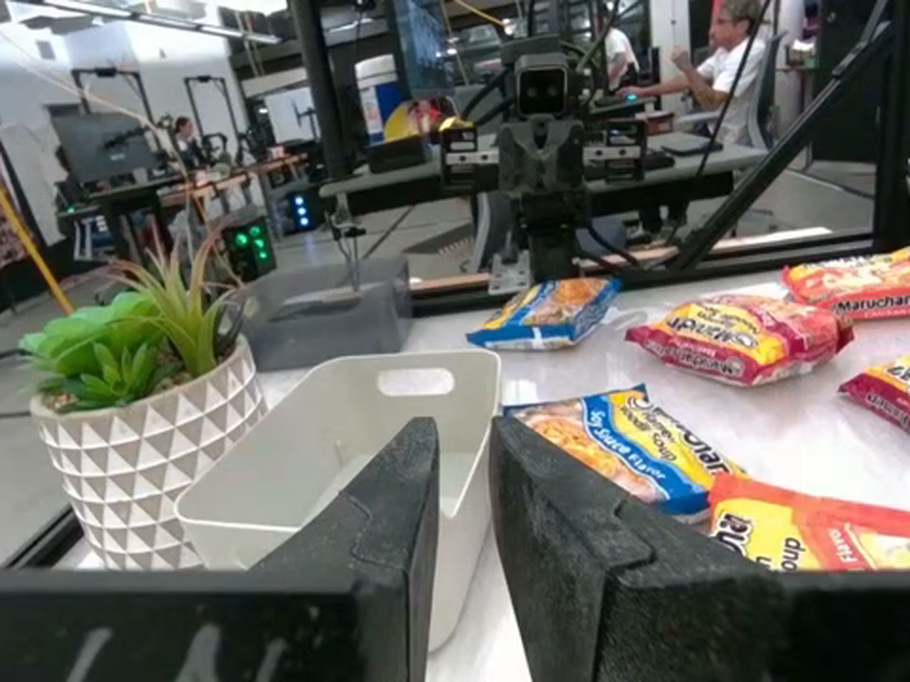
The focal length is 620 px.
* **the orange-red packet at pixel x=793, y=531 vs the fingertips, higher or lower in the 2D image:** Lower.
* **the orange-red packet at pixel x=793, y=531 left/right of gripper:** Right.
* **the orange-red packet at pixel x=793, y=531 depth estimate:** 28.3 cm.
